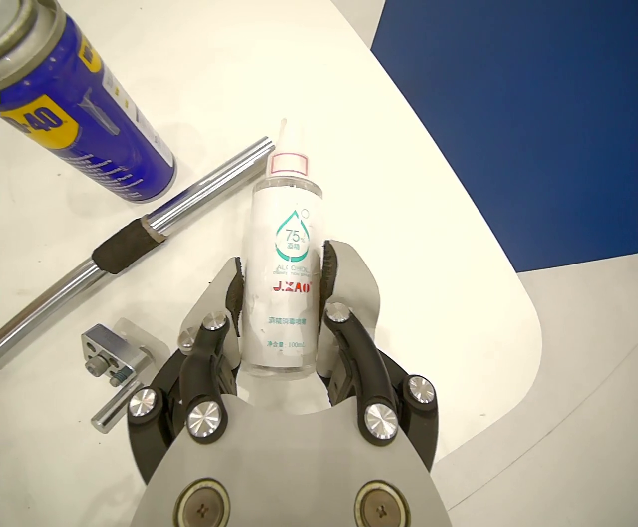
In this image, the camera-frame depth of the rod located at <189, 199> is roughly 14cm.
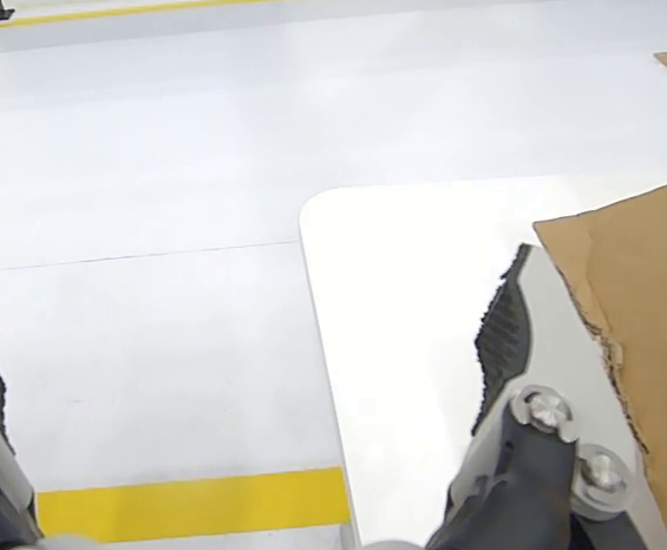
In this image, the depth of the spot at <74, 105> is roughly 180cm.
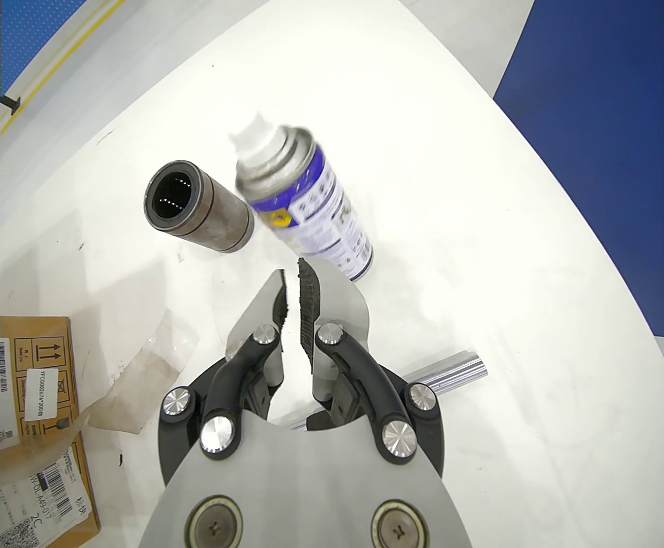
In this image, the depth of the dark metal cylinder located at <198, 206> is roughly 16cm.
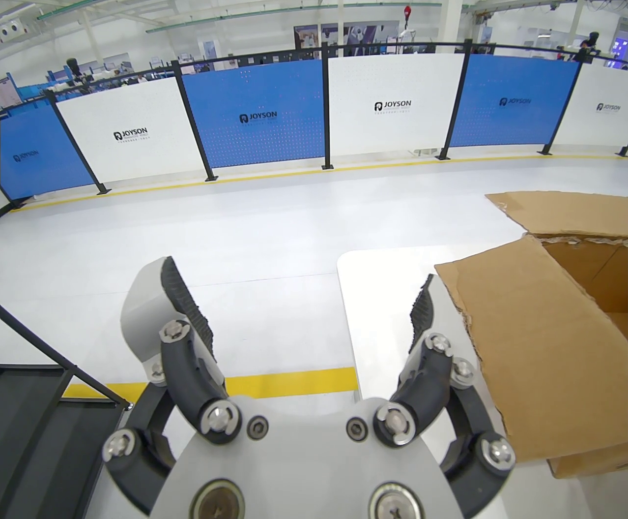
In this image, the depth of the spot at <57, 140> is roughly 211cm.
